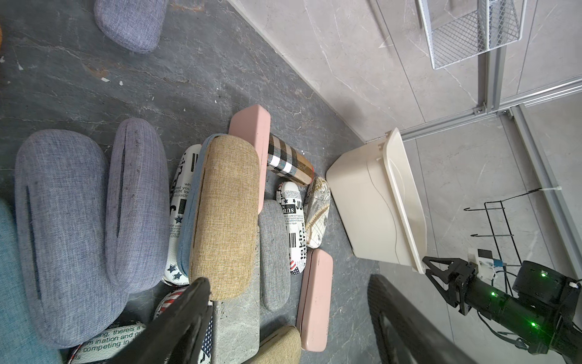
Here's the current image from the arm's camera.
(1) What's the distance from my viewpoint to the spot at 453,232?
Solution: 26.8 inches
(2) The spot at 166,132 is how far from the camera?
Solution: 10.8 inches
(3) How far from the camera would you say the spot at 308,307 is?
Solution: 14.8 inches
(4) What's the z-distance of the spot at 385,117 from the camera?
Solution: 30.3 inches
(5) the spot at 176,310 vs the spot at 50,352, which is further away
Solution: The spot at 50,352
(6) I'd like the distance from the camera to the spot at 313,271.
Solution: 16.0 inches
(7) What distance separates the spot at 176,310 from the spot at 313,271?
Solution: 14.6 inches
